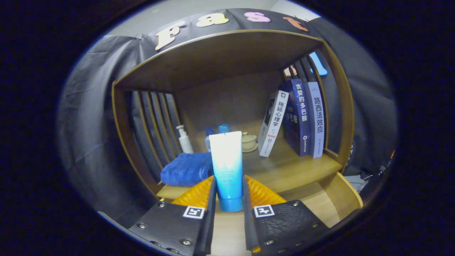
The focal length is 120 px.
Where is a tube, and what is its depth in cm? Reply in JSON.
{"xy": [227, 167], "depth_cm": 12.0}
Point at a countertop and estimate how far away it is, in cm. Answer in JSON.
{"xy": [284, 170], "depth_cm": 28.0}
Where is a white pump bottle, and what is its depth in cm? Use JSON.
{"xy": [185, 140], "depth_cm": 43.8}
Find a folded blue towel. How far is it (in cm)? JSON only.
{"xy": [185, 172], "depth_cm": 27.5}
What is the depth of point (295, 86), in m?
0.265
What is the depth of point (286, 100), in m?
0.319
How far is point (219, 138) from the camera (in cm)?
12.5
